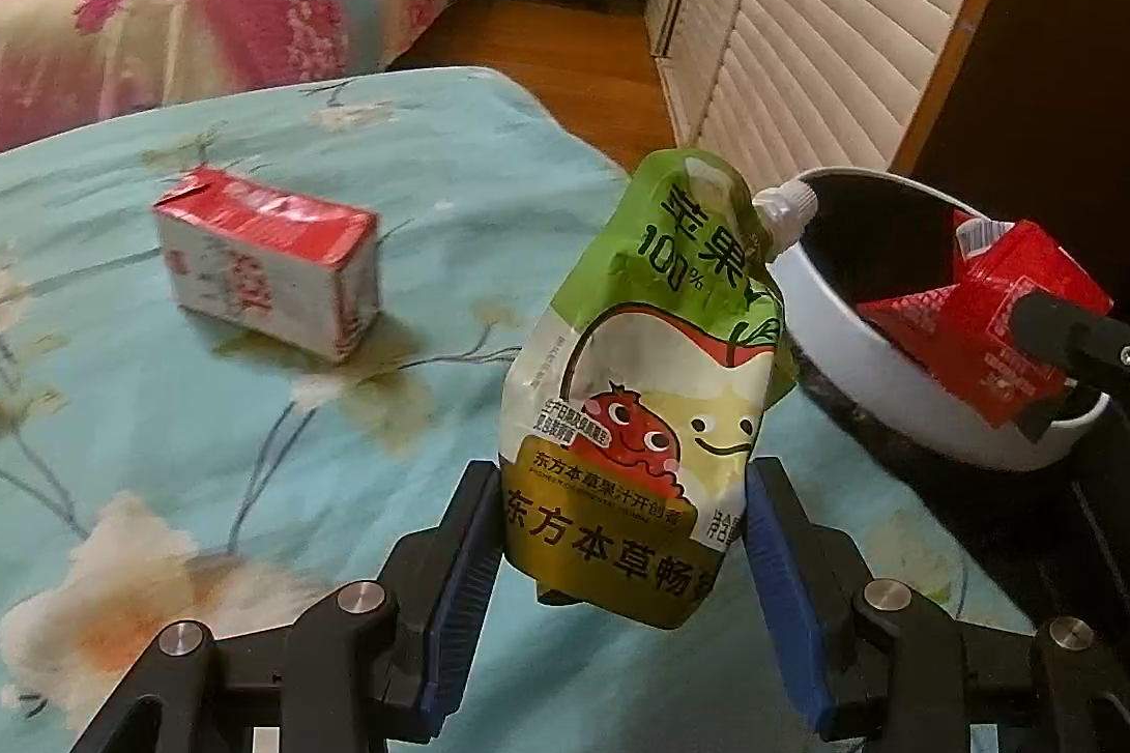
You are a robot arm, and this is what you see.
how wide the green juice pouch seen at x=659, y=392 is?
It measures about 45 millimeters.
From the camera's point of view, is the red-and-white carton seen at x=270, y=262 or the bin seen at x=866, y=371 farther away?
I'd go with the bin.
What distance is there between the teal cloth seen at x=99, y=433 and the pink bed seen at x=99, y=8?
About 532 millimeters apart.
